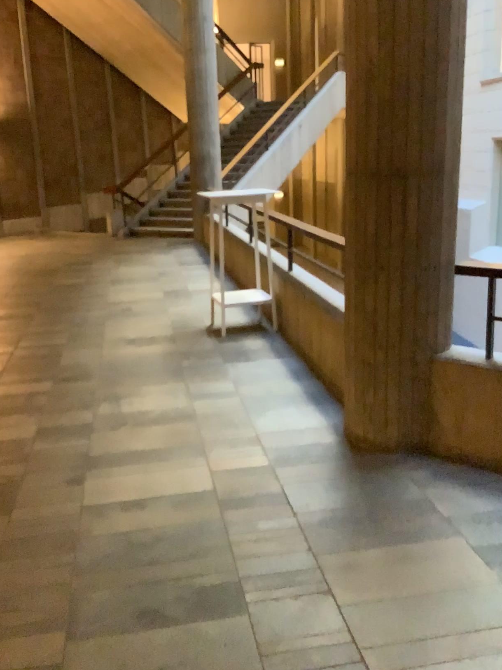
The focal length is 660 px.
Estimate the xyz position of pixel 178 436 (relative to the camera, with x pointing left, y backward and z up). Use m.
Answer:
(0.40, -3.67, -0.56)

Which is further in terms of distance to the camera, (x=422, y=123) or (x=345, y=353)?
(x=345, y=353)

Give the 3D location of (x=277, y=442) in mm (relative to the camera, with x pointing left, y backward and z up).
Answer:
(-140, -3562, -573)

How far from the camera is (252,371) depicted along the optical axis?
4.70 m

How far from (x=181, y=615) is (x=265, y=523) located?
25.2 inches

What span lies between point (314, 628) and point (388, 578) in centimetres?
39

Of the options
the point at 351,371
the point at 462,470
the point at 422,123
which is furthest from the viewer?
the point at 351,371

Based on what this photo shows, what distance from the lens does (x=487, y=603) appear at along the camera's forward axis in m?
2.29

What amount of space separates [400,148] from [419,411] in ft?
4.21

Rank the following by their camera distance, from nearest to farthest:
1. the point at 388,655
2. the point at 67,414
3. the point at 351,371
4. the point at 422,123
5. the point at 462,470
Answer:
the point at 388,655 → the point at 422,123 → the point at 462,470 → the point at 351,371 → the point at 67,414

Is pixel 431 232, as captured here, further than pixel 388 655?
Yes

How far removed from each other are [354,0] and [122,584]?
2.62m

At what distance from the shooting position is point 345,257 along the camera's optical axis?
334cm

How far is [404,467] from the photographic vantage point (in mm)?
3250

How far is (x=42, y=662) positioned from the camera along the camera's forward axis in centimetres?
206

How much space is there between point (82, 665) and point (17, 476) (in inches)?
55.2

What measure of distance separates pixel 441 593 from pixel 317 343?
7.19 feet

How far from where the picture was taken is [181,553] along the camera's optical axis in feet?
8.52

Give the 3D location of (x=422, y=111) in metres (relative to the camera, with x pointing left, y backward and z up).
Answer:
(-0.76, -2.95, 0.99)

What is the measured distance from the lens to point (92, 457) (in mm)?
3429

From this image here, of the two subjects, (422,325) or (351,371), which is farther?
(351,371)

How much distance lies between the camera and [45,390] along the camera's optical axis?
14.6 ft

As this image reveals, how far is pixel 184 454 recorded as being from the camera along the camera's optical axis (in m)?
3.44
